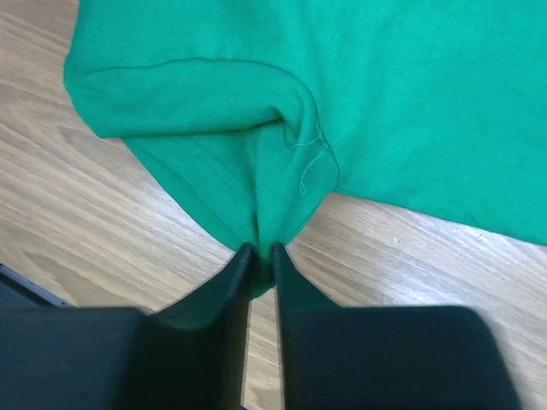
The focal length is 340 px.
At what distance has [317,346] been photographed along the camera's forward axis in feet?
0.108

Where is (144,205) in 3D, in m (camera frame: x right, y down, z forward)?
(-0.087, -0.001, 0.222)

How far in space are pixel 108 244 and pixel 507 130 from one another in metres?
0.254

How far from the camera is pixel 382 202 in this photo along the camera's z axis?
0.638ft

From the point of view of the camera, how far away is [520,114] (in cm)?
17.7

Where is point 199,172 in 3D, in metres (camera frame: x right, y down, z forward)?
(-0.047, -0.021, 0.205)

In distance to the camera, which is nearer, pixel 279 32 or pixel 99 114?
pixel 279 32

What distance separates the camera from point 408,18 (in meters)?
0.181

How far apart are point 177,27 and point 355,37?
0.353 feet

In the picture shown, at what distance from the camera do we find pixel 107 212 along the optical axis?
0.745 feet

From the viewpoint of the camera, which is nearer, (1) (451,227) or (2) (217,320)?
(2) (217,320)

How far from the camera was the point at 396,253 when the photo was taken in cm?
19.9

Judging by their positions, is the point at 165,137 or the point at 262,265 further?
the point at 165,137

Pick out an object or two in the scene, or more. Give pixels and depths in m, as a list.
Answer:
- green shirt [410, 94]: 0.185 m

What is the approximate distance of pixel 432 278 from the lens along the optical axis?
197 mm

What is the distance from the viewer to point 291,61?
0.635ft

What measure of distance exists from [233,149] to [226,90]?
34 millimetres

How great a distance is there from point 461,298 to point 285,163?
0.428 ft
